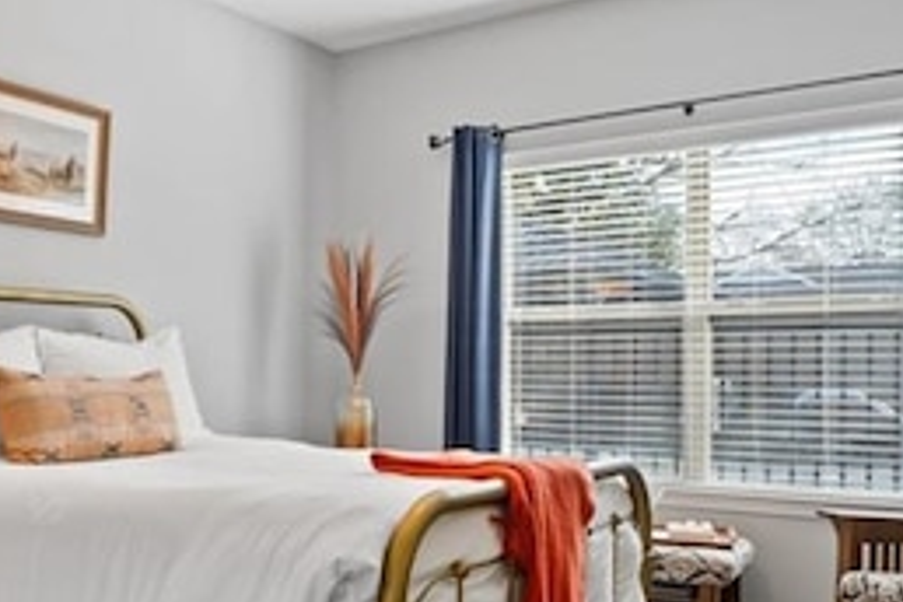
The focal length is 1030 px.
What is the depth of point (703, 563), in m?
3.682
